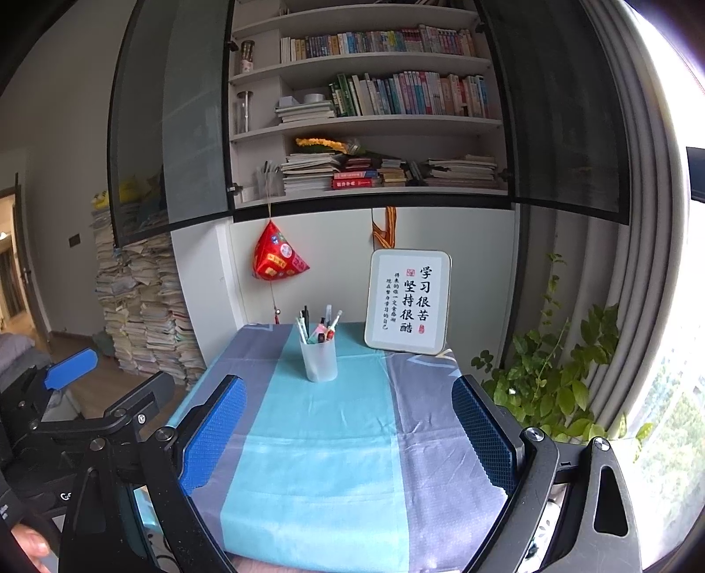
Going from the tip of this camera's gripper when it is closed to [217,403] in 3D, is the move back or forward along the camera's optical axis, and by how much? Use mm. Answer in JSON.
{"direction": "back", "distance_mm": 38}

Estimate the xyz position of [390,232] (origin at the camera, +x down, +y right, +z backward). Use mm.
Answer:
(-230, 133, -877)

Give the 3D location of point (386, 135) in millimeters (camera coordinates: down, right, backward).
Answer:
(-722, 155, -1017)

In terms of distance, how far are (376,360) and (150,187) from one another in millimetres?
1345

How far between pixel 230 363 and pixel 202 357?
717 mm

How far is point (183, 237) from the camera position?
87.7 cm

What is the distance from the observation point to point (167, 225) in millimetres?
583

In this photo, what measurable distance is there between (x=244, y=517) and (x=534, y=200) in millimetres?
1020

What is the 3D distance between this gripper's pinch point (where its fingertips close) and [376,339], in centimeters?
52.5

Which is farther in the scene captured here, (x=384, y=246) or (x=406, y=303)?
(x=384, y=246)

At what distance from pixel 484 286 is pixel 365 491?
2.782ft

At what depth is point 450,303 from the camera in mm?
966

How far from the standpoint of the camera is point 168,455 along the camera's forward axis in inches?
2.38

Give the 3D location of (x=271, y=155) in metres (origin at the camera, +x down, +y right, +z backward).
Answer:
(-0.552, -0.299, -0.892)

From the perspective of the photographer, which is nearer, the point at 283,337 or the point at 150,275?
the point at 283,337

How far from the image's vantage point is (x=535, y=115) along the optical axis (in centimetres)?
57.9

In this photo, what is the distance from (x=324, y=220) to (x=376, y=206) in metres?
0.18

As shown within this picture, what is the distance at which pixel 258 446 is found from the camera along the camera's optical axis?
0.39 m

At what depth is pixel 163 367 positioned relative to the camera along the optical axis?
4.173ft

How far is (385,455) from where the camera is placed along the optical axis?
36.4 centimetres

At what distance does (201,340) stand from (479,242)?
1.18 m

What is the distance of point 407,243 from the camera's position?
0.90 metres

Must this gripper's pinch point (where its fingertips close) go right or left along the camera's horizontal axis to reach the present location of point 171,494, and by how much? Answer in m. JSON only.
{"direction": "left", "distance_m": 0.048}

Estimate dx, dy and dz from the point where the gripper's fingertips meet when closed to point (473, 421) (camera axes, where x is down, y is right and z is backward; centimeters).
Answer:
(1.1, 4.7, 3.7)

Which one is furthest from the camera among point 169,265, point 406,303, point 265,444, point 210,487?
point 169,265

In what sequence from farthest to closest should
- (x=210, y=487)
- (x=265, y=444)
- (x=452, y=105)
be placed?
1. (x=452, y=105)
2. (x=265, y=444)
3. (x=210, y=487)

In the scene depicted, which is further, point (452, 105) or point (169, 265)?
point (169, 265)
